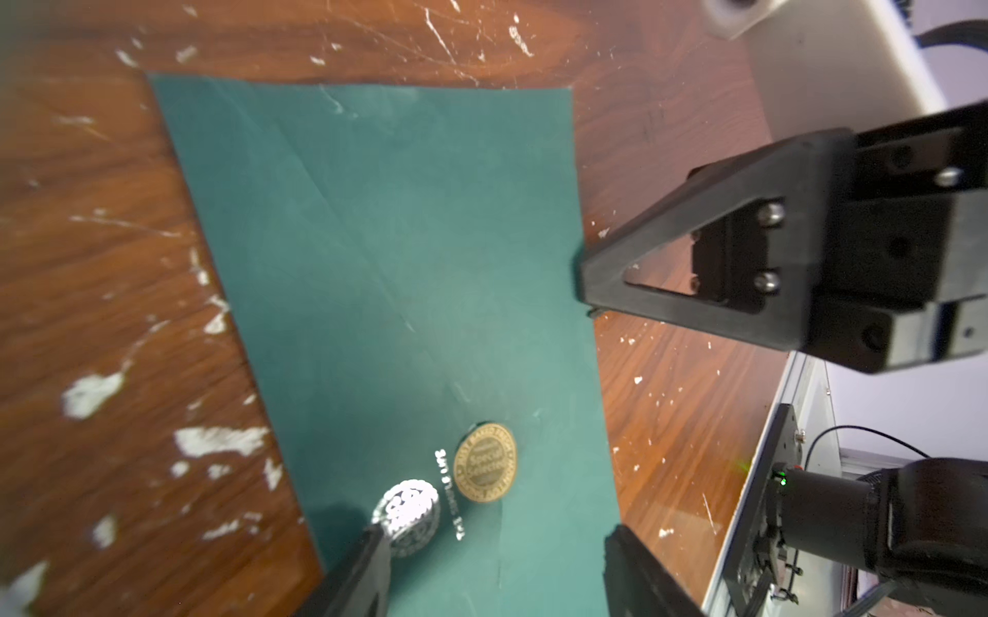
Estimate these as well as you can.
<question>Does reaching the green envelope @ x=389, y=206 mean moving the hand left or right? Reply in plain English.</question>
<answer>To center on the green envelope @ x=389, y=206, the arm must translate left.</answer>
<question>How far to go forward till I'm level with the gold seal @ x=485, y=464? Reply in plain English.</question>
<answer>In the gripper's forward direction, the gap from the tips to the gold seal @ x=485, y=464 measures 2.4cm.</answer>
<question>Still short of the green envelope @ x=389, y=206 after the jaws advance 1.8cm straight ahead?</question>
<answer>yes</answer>
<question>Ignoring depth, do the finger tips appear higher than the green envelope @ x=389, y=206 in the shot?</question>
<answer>No.</answer>
